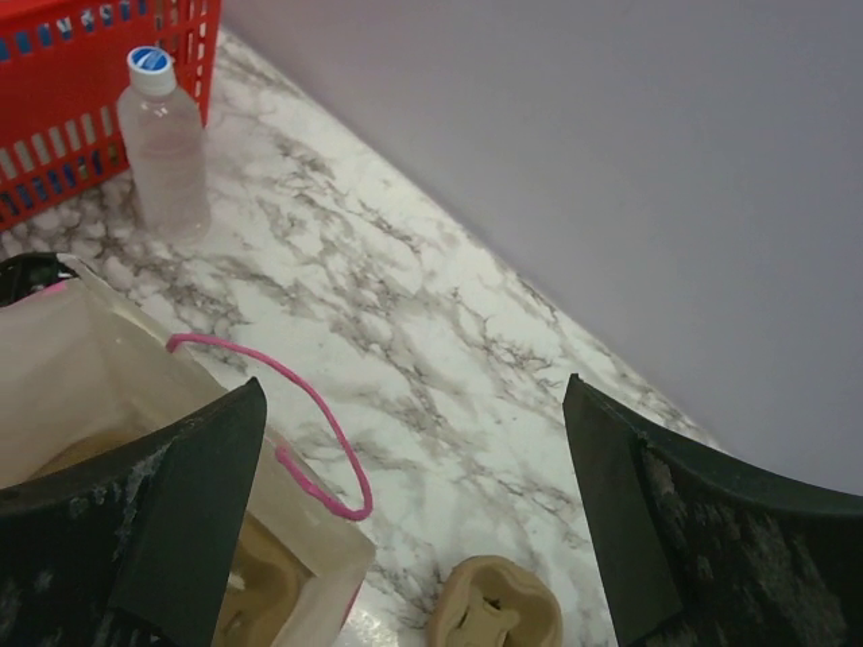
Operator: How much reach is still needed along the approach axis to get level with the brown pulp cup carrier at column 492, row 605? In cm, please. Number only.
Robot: 3.2
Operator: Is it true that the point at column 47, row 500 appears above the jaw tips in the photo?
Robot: no
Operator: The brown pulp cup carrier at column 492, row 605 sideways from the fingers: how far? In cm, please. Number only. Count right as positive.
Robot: 5.9
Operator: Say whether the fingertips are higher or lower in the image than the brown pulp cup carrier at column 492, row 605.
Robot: higher
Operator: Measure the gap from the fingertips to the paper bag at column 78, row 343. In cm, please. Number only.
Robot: 22.9
